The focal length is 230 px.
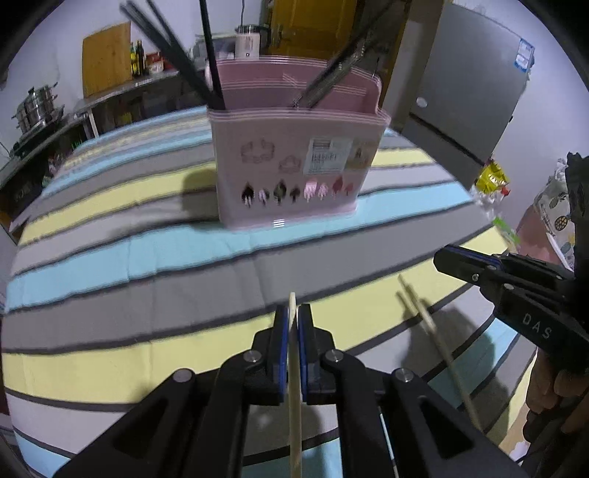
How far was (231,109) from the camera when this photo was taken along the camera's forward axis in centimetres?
15.1

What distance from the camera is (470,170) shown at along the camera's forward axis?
0.806m

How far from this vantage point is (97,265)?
0.160 meters

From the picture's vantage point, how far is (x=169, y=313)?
0.151 m

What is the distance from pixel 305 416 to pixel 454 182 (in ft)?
1.324

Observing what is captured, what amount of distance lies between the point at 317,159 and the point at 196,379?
0.549 feet

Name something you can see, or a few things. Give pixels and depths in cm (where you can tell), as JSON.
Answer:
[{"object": "striped tablecloth", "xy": [147, 257], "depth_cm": 17.4}, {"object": "pink utensil holder", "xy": [294, 161], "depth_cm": 16.6}, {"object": "grey fridge", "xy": [475, 81]}, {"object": "pale wooden chopstick", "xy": [295, 404]}]

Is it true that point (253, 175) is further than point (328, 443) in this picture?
Yes

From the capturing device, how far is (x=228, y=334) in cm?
15.0

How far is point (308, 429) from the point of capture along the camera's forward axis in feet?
0.382

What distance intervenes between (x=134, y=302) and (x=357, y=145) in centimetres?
22.5

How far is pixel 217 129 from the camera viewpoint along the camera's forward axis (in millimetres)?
128

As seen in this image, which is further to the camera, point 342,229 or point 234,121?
point 342,229

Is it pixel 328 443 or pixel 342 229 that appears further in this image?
pixel 342 229

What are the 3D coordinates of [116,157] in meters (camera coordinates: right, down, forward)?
(-0.283, -0.153, 0.261)

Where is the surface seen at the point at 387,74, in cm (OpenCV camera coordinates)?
(124.4, -230.1, 205.2)

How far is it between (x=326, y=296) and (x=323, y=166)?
10.6cm

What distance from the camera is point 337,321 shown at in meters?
0.166
